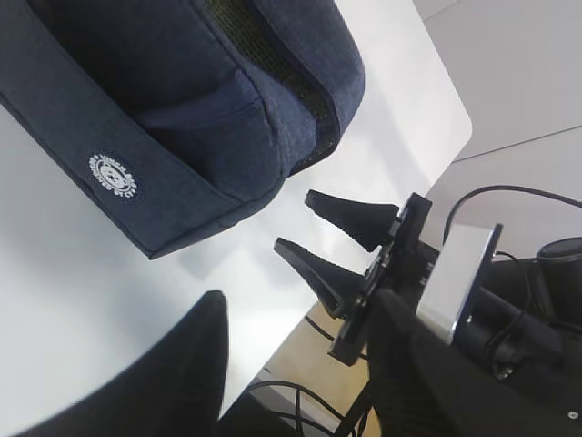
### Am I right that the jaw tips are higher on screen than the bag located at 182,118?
No.

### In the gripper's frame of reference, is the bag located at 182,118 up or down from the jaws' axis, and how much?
Up: 0.033m.

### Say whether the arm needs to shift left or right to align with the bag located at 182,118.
Left.

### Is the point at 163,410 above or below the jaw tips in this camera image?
Below.

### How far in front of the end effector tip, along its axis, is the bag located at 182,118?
0.136m.

